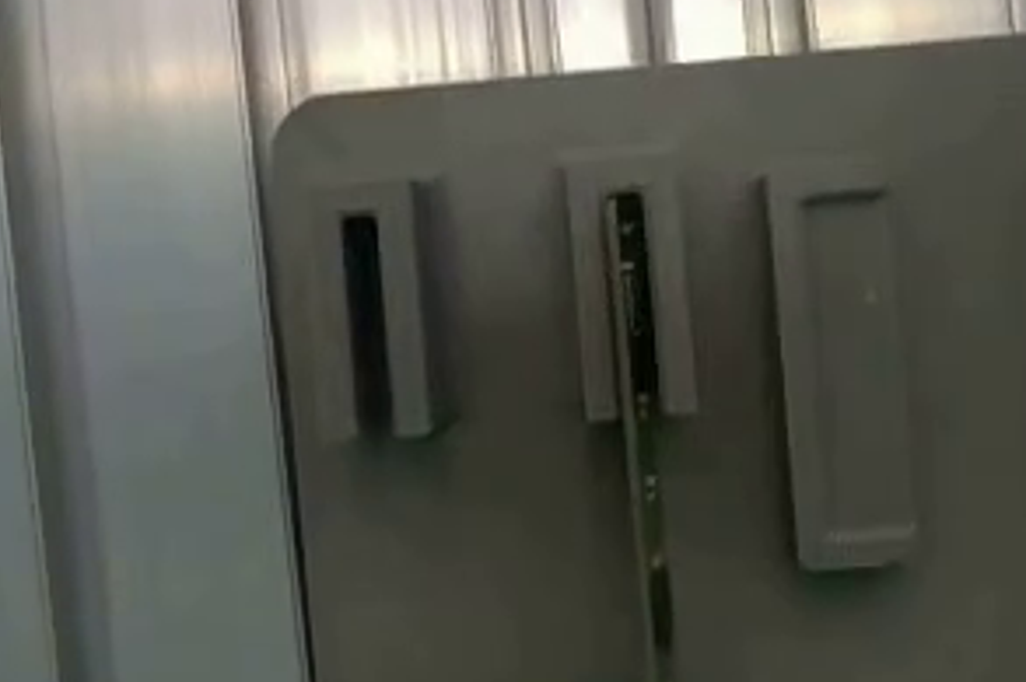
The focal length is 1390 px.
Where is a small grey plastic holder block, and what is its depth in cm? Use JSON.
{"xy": [835, 257], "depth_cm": 20.0}
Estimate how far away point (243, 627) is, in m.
0.217
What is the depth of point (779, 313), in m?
0.199
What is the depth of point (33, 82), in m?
0.219
